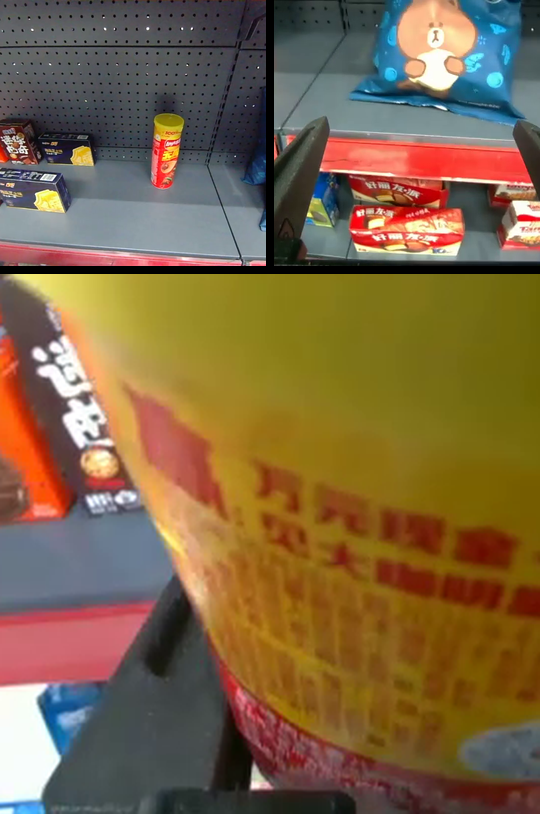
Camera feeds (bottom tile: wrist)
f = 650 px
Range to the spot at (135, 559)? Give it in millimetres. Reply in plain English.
The spot at (135, 559) lies at roughly 378 millimetres from the camera.
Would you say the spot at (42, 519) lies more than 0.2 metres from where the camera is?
yes
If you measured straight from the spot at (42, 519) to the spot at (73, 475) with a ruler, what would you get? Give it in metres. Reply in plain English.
The spot at (73, 475) lies at a distance from the spot at (42, 519) of about 0.043 metres.
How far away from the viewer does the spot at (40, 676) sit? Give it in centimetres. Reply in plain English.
The range from the camera to the spot at (40, 676) is 37.6 centimetres.
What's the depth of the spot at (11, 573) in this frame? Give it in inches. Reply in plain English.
Seen from the camera, the spot at (11, 573) lies at a depth of 15.3 inches.
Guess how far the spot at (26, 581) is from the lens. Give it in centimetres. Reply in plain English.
Relative to the camera, the spot at (26, 581) sits at a depth of 38.1 centimetres.
